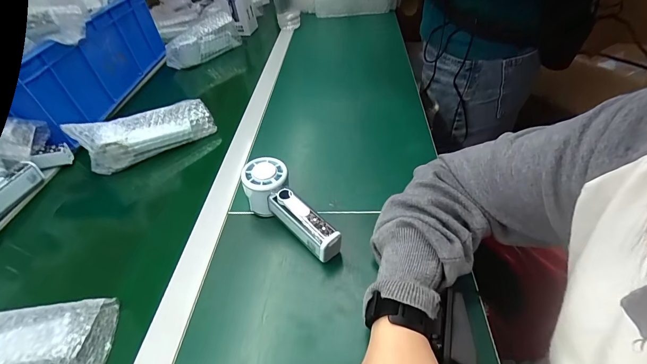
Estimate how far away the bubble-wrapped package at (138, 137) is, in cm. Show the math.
Opposite edges: (80, 145), (213, 118)
Real size ≈ 23.7 cm
Size in the image = √((213 − 80)² + (145 − 118)²) = 136 px
Focal length ≈ 320 px
Distance = focal length × real size ÷ size in the image = 320 × 23.7 ÷ 136 = 55.8 cm
